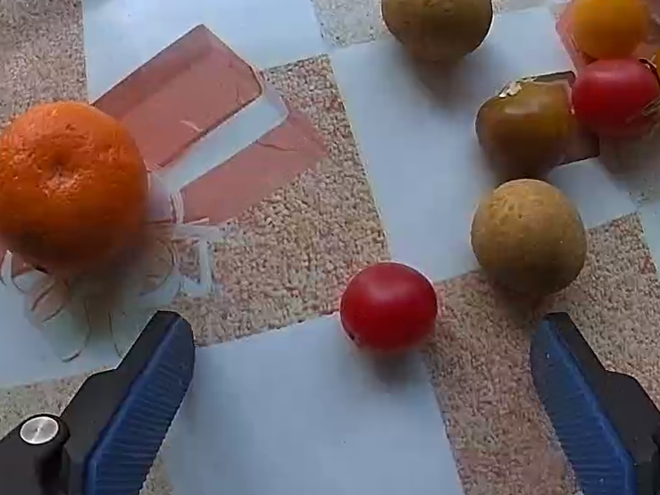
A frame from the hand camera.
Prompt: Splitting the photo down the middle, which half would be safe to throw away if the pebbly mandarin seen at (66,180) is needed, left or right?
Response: right

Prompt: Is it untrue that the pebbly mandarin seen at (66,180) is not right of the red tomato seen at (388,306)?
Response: no

